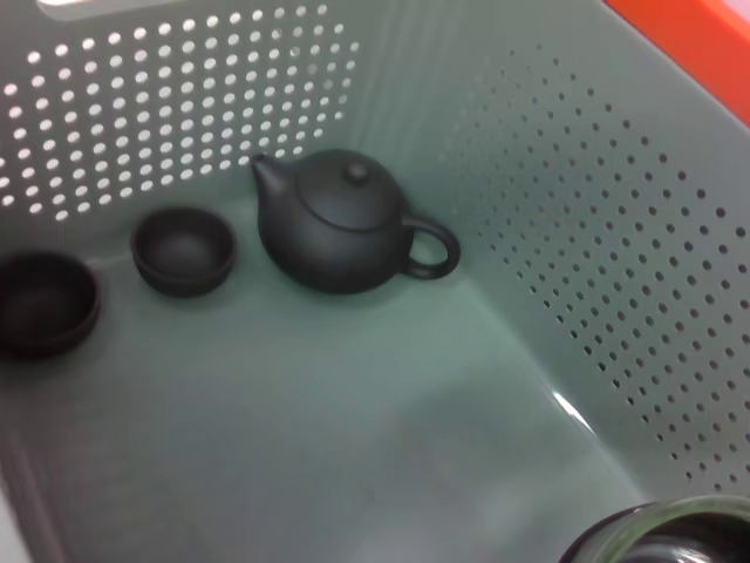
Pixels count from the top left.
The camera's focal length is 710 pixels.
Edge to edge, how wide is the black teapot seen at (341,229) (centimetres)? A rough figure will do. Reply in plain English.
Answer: The physical width of the black teapot seen at (341,229) comes out to 8 cm.
